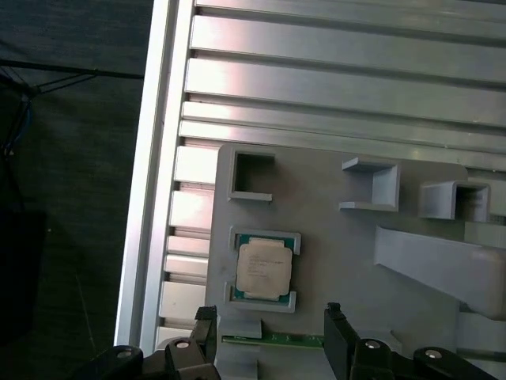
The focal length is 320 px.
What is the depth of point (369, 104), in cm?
27.9
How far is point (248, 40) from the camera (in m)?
0.281
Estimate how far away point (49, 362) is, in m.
1.103
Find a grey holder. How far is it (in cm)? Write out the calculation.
Pixel: (452, 199)
Edges: (453, 219), (456, 180)
Size in pixels = sqrt((456 - 453)**2 + (219 - 180)**2) = 39 px
Real size ~ 2.9 cm
Distance from the camera = focal length * real size / size in pixels = 320 * 2.9 / 39 = 23.8 cm
